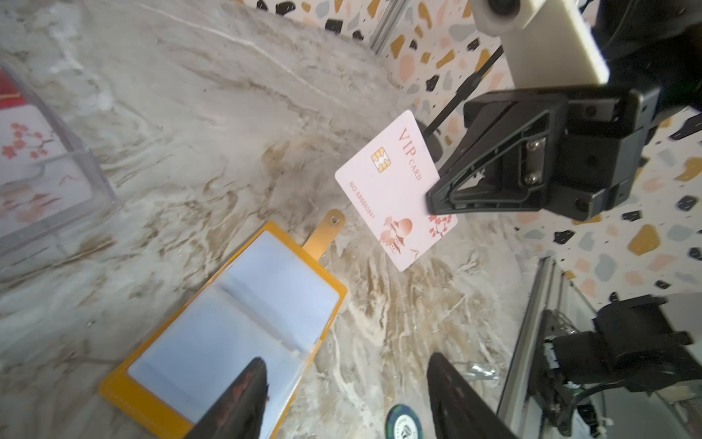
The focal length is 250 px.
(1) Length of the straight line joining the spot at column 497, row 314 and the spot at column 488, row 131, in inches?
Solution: 12.8in.
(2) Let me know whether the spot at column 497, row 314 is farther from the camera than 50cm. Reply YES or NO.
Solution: NO.
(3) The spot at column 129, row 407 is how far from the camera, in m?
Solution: 0.141m.
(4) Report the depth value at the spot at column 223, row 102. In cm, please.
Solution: 30.1cm.
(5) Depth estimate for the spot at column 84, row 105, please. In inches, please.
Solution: 8.5in.
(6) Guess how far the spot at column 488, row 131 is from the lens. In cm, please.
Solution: 15.5cm.
